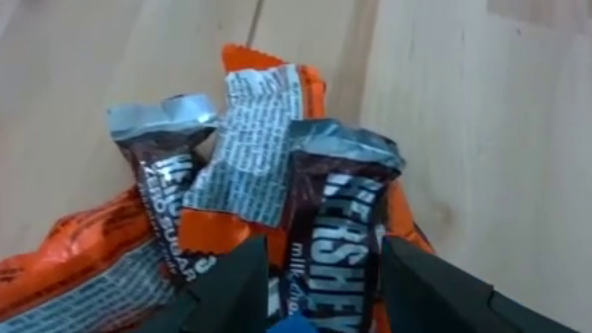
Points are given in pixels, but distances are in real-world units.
Q: distance between point (313, 294) and point (286, 142)? Reply in plain English. Measured point to point, point (313, 294) and point (286, 142) are 4.1 cm apart.
Calculate the distance from point (39, 241) to point (471, 277). Reply in plain English. The actual distance between point (39, 241) and point (471, 277) is close to 12.1 cm.
is point (286, 142) further away than 7 cm from cam Yes
closer one? point (175, 154) / point (221, 16)
Reply in plain English. Between point (175, 154) and point (221, 16), the one closer to the camera is point (175, 154).
What's the additional depth of point (313, 294) compared with point (471, 277)? Reply in plain English. Relative to point (471, 277), point (313, 294) is further back by 3.0 cm.
How far are point (175, 154) and point (63, 150) from each other? Reply in plain English. The real-world distance between point (175, 154) and point (63, 150) is approximately 4.6 cm.
How far into the scene is point (63, 150), counting from the camera? Reply in plain English. Point (63, 150) appears at a camera distance of 13.9 cm.
